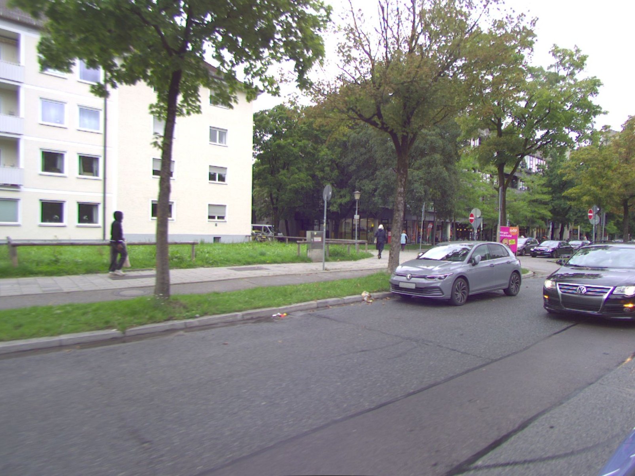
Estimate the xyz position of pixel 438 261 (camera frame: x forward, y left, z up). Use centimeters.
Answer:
(936, -290, -54)

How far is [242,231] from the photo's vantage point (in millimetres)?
32702

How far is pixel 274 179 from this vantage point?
36.1 meters

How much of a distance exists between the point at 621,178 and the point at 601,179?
1.23 metres

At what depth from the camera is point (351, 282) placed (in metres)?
10.8

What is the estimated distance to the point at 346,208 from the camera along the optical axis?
43405 millimetres

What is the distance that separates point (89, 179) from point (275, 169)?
18.2 meters

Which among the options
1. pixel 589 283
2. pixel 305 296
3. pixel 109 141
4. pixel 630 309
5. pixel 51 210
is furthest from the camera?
pixel 51 210

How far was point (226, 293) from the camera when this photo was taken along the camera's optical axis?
29.4 feet

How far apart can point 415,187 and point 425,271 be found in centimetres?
2071

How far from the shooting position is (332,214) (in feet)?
140

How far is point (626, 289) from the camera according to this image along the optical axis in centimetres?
669

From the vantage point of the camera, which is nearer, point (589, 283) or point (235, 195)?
point (589, 283)

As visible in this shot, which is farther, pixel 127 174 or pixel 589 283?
pixel 127 174

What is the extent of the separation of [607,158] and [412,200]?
40.6ft

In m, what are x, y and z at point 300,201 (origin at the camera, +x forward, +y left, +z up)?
(37.68, 1.61, 3.34)

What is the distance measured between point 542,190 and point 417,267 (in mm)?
54125

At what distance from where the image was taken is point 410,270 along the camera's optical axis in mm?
9298

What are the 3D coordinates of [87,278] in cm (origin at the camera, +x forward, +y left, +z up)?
(1066, 609, -104)

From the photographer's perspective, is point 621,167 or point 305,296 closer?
point 305,296

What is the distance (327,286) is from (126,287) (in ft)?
15.9

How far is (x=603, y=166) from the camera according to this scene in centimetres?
2440

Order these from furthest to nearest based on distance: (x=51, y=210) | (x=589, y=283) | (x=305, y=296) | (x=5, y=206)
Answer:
(x=51, y=210) → (x=5, y=206) → (x=305, y=296) → (x=589, y=283)
